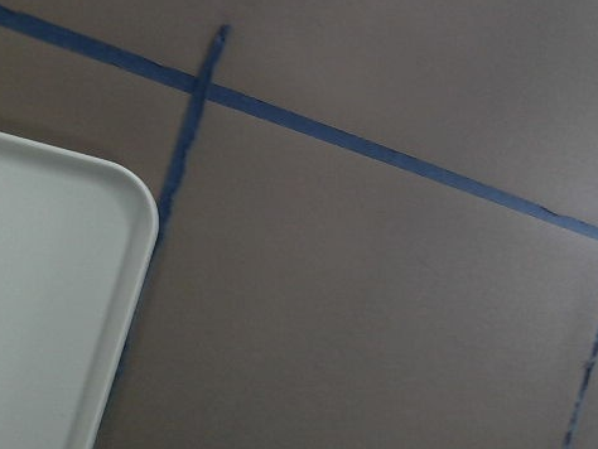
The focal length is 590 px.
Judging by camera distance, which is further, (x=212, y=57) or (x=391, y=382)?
(x=391, y=382)

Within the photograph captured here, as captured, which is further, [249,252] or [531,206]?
[531,206]

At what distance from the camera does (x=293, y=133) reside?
357mm

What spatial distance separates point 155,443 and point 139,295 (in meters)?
0.090

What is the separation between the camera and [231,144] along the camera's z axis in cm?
34.1

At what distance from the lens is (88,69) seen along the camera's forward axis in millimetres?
302

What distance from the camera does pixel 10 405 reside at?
0.307 m

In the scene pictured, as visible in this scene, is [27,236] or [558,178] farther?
[558,178]

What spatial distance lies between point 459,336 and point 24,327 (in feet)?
0.969

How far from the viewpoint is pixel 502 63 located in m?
0.421

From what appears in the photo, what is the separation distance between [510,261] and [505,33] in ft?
0.559

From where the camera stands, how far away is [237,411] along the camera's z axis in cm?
36.7

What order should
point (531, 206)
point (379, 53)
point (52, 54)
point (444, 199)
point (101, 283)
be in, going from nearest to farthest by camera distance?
point (52, 54), point (101, 283), point (379, 53), point (444, 199), point (531, 206)

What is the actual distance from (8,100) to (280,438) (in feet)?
0.843

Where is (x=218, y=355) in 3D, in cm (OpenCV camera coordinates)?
(-4.8, 7.9, 35.6)

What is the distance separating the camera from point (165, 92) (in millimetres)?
321

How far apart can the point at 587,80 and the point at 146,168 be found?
352 millimetres

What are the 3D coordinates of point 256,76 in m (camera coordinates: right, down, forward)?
(-0.025, -0.087, 0.342)

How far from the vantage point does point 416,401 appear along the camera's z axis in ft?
1.409

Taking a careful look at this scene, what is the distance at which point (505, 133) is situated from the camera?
431 mm

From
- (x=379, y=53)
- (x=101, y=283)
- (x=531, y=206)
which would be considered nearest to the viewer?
(x=101, y=283)

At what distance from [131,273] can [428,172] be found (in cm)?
20.9

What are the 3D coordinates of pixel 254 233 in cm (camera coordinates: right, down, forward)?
(-2.7, 0.6, 35.5)
